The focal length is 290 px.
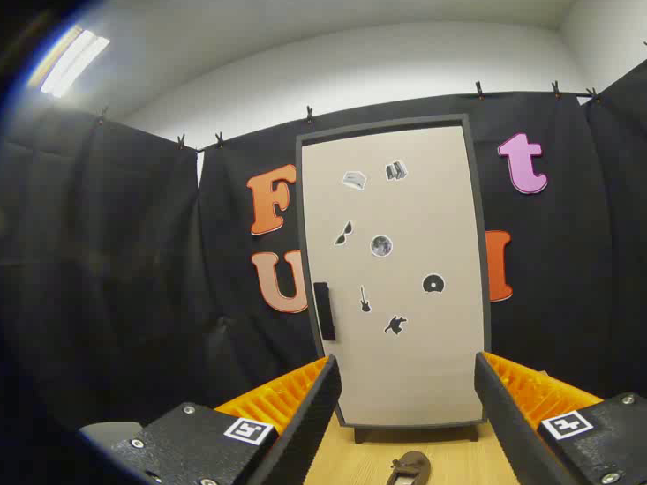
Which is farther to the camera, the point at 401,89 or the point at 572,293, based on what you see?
the point at 401,89

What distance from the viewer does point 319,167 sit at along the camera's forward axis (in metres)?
0.603

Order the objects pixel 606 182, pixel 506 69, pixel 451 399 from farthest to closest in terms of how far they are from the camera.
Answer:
pixel 506 69
pixel 606 182
pixel 451 399

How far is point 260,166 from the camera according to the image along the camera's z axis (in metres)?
1.302

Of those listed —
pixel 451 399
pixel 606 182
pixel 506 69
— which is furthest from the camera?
pixel 506 69

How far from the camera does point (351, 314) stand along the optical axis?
0.582 m

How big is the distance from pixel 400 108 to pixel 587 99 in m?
0.878

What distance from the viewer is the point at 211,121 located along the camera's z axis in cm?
156.6

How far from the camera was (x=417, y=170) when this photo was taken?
0.527 metres

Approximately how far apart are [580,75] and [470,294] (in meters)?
1.569

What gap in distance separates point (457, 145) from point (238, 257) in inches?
43.96

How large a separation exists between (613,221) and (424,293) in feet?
3.017

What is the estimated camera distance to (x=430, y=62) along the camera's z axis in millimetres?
1132

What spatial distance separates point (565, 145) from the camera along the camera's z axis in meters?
0.772

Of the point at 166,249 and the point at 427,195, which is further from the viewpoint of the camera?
the point at 166,249

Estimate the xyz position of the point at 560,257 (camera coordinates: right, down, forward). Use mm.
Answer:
(864, 68, 805)

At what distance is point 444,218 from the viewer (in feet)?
1.669

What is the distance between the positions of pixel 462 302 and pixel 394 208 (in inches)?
9.85

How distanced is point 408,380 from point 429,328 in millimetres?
154

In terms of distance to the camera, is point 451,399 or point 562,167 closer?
point 451,399

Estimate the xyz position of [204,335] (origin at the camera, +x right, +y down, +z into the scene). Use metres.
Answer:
(-0.627, 0.513, 1.298)

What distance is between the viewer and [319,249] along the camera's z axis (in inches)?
23.78

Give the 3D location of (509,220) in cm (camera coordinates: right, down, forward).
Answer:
(67.6, -9.7, 90.1)
